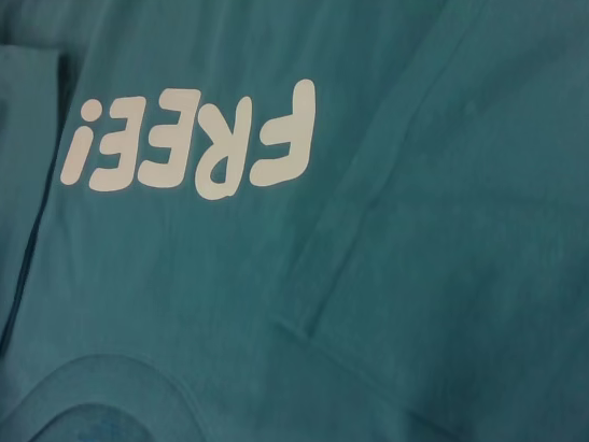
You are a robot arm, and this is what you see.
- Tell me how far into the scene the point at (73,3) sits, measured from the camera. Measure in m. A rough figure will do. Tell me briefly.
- 0.42 meters.
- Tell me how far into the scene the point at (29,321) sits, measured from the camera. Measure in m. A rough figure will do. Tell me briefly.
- 0.37 meters.
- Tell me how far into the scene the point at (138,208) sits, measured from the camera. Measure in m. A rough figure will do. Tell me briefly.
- 0.34 meters.
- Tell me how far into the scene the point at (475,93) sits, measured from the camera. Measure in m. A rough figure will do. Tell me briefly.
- 0.24 meters.
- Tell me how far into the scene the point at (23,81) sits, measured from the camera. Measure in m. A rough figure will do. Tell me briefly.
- 0.41 meters.
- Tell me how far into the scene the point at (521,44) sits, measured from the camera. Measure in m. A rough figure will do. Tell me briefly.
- 0.23 meters.
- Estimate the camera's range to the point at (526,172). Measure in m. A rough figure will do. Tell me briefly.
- The depth is 0.22 meters.
